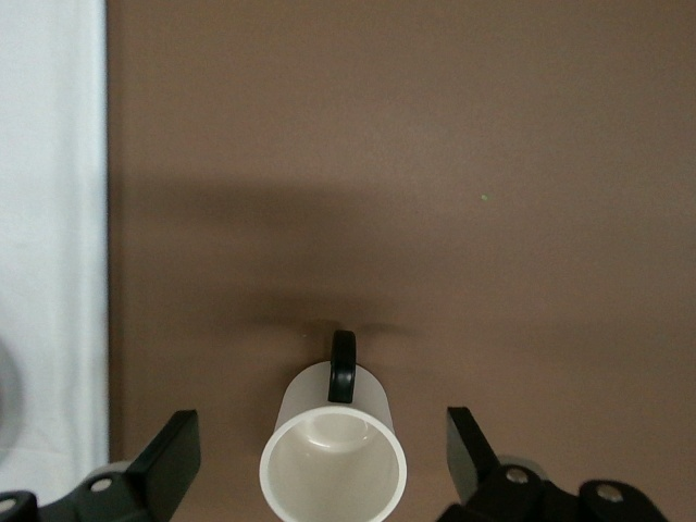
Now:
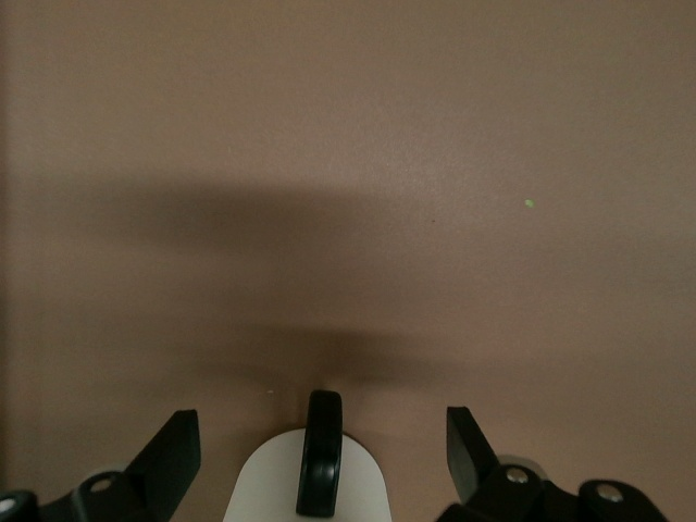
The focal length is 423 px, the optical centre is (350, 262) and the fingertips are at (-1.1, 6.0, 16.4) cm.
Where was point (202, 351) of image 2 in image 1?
[255, 309]
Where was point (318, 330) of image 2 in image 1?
[337, 292]
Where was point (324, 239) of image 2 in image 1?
[339, 227]
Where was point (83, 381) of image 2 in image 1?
[173, 331]
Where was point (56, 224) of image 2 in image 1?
[154, 214]
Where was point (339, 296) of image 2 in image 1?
[351, 268]
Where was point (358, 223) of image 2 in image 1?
[363, 215]
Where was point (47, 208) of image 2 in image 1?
[149, 202]
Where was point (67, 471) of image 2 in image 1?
[164, 399]
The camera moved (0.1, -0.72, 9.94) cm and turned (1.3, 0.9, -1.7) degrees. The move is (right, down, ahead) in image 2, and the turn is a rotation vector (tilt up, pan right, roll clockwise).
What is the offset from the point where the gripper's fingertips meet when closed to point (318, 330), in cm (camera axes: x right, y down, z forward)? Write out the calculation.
Same point in image 1: (337, 292)
Lens distortion: small
With the camera's turn undone = (337, 292) rotated by (-1.3, -0.9, 1.7) degrees = (329, 301)
Shift in y = 301 - 330 = -29 px
Pixels from centre = 301 - 262 = 39 px
Depth = (focal length * move down - pixels from centre * move ahead) / shift = (423 * (-0.72) - 39 * 9.94) / (-29) = (-304.56 - 387.66) / (-29) = -692.22 / (-29) = 23.9 cm
Right of the camera = (x - centre x) * depth / focal length = (318 - 350) * 23.9 / 423 = -1.8 cm
Down from the camera = (y - centre y) * depth / focal length = (330 - 262) * 23.9 / 423 = 3.8 cm
Offset = (right, down, depth) - fingertips = (-1.8, 3.8, 23.9) - (-1.1, 6.0, 16.4) = (-0.7, -2.2, 7.5) cm
Is that point where the fingertips would close? no
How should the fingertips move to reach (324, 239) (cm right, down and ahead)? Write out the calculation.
Same point in image 1: (339, 227)
Lens distortion: small
With the camera's turn undone = (339, 227) rotated by (-1.3, -0.9, 1.7) degrees = (333, 236)
Shift in x = 333 - 324 = 9 px, too small to triangulate
Depth ≈ 22.2 cm
Right of the camera = (x - centre x) * depth / focal length = (324 - 350) * 22.2 / 423 = -1.4 cm
Down from the camera = (y - centre y) * depth / focal length = (239 - 262) * 22.2 / 423 = -1.2 cm
Offset = (right, down, depth) - fingertips = (-1.4, -1.2, 22.2) - (-1.1, 6.0, 16.4) = (-0.3, -7.2, 5.8) cm
Is that point where the fingertips would close? no
